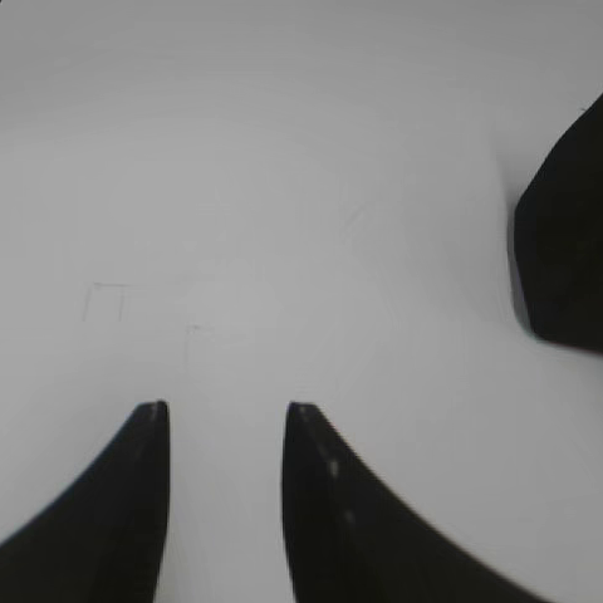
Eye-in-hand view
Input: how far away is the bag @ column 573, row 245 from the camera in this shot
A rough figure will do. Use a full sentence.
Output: The bag @ column 573, row 245 has a depth from the camera of 31 centimeters.
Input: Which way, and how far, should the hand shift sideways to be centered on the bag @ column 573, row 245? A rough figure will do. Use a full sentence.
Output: The left-right offset of the bag @ column 573, row 245 with respect to the end effector is 18 centimeters to the right.
